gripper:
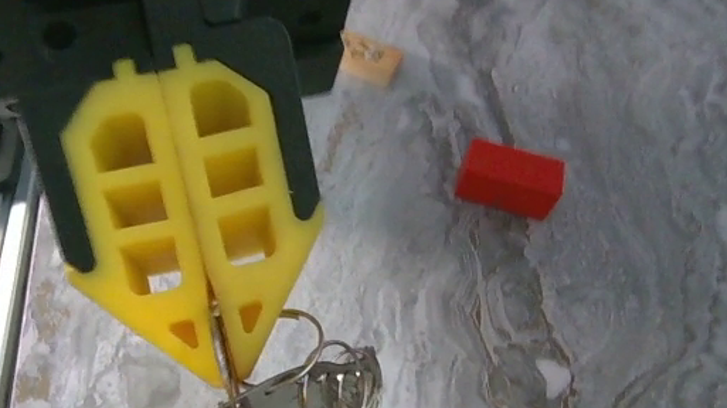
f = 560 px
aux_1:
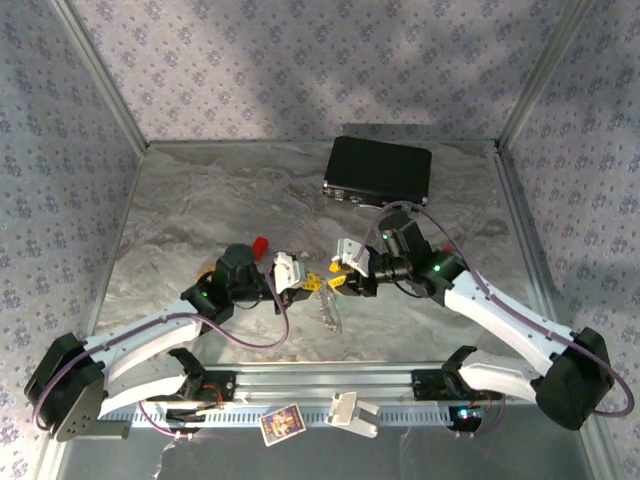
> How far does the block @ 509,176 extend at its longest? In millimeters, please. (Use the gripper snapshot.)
Around 62mm
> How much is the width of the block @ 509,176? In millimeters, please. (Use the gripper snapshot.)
Around 40mm
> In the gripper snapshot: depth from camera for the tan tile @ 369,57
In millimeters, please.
Around 423mm
